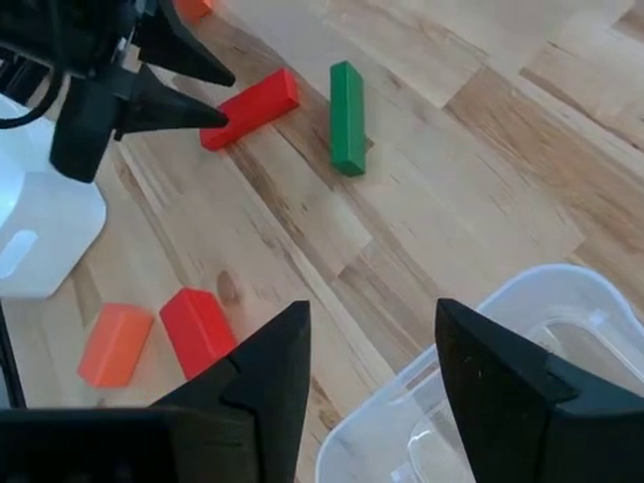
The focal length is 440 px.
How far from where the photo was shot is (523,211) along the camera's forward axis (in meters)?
0.247

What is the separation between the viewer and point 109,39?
0.282m

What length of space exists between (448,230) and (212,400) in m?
0.227

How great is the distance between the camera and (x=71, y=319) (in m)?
0.424

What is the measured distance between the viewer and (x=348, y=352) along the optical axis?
0.918ft

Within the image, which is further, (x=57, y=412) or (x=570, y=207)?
(x=570, y=207)

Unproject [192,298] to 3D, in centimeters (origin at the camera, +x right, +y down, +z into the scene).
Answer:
(-9.2, 4.1, 31.6)

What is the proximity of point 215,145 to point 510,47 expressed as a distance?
0.235m

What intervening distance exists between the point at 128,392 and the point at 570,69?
0.400m

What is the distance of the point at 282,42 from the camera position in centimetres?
37.0

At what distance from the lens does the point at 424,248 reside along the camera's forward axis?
0.887ft

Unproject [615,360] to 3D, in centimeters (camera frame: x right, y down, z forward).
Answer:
(14.0, 5.7, 20.2)

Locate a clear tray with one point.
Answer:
(584, 344)

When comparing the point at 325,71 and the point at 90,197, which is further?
the point at 90,197

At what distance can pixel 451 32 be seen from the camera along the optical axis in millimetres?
294

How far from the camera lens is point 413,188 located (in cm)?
28.3

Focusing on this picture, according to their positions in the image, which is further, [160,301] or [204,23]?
[204,23]

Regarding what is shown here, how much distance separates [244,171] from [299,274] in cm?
10.4
